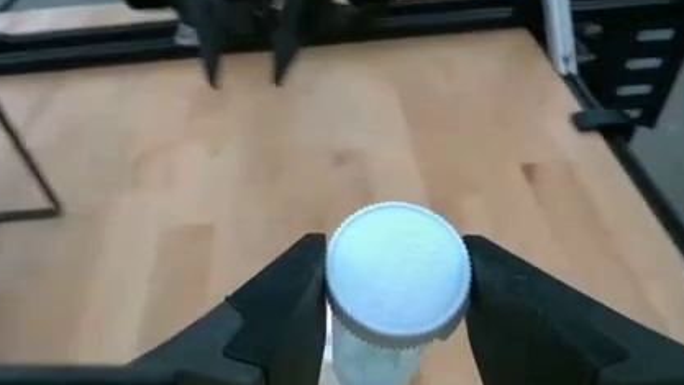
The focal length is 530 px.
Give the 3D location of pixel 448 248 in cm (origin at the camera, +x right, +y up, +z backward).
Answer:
(1.9, -1.0, -9.3)

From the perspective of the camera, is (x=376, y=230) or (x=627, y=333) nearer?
(x=627, y=333)

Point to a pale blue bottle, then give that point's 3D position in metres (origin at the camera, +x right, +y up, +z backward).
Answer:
[389,290], at (0.008, -0.016, -0.089)

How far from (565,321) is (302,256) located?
0.045 meters

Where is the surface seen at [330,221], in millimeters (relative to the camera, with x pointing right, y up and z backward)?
(-10, -25, -456)

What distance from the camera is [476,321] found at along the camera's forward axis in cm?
9.7

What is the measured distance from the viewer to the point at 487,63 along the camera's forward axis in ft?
2.026

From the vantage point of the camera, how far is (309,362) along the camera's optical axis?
0.085m

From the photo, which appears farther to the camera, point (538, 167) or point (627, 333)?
point (538, 167)

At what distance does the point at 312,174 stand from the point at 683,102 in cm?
189.7

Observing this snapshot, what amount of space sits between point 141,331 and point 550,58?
20.56 inches

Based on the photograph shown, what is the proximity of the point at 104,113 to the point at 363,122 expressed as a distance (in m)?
0.291

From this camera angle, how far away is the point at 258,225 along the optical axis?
0.460 meters

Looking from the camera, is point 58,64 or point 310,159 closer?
point 310,159

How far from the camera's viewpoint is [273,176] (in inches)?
19.72

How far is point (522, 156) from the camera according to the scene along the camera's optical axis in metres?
0.501

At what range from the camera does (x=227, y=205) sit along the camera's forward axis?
0.478 meters

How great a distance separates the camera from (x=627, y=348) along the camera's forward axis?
6.2cm
